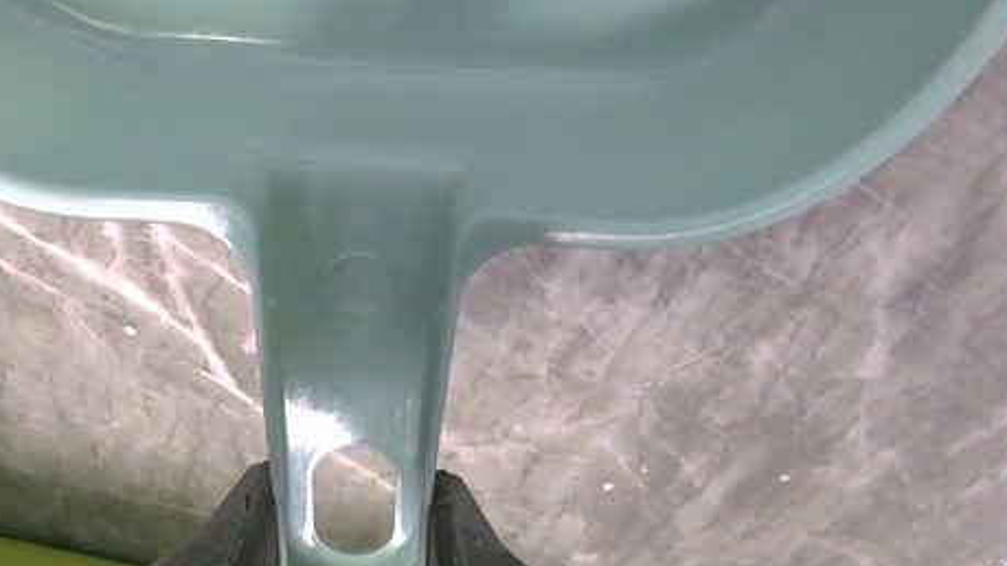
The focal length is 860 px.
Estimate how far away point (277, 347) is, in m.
0.112
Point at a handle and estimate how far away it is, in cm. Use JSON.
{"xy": [356, 259], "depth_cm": 10.7}
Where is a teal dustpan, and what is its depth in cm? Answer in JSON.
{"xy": [376, 69], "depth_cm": 11.6}
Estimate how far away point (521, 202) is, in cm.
10.0
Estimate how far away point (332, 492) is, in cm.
23.2
